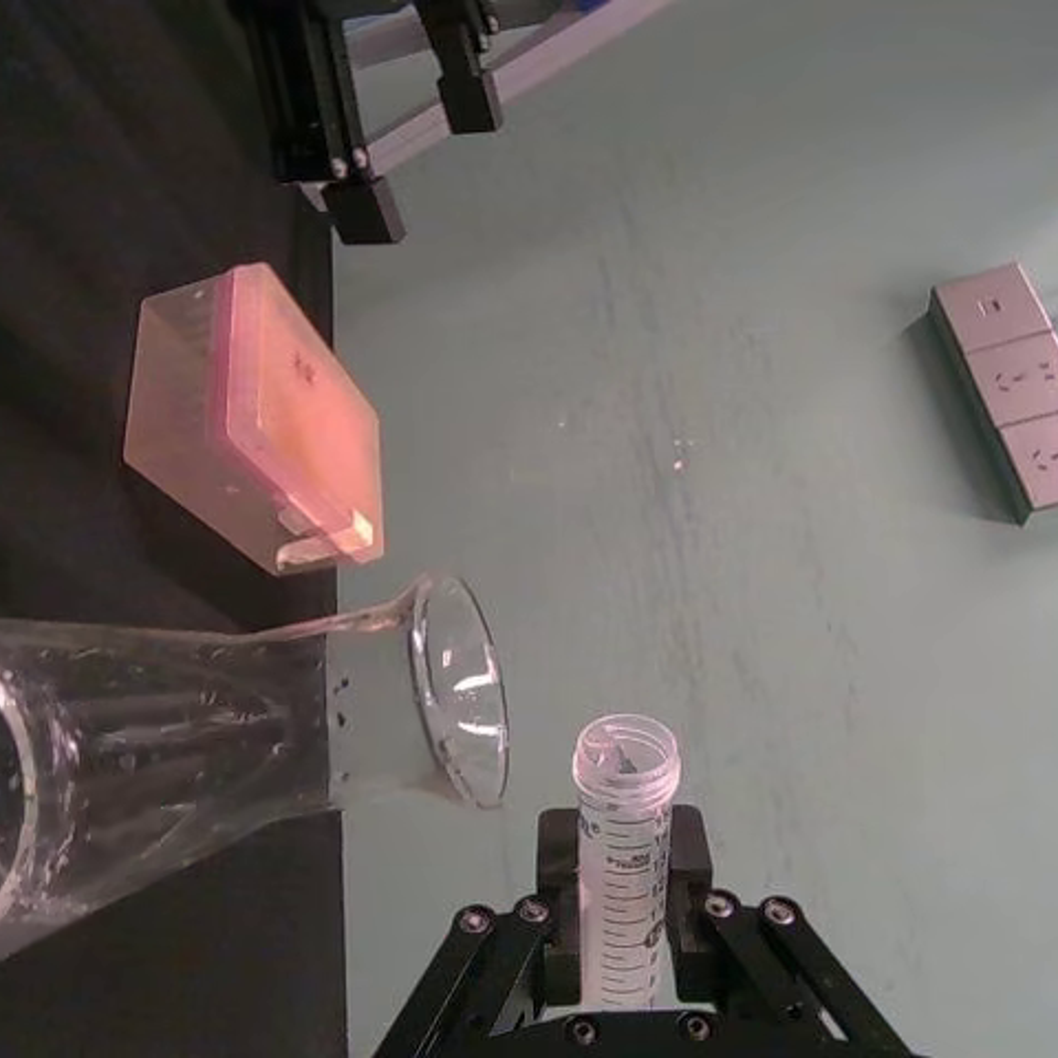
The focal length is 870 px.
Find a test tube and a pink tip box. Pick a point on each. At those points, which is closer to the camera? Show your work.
Test tube: at (624, 754), depth ≈ 14.8 cm
Pink tip box: at (254, 428), depth ≈ 31.7 cm
Depths: 14.8 < 31.7
Closer to the camera: test tube
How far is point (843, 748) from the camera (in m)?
0.74
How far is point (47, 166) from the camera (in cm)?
31.8
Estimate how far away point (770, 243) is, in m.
0.98
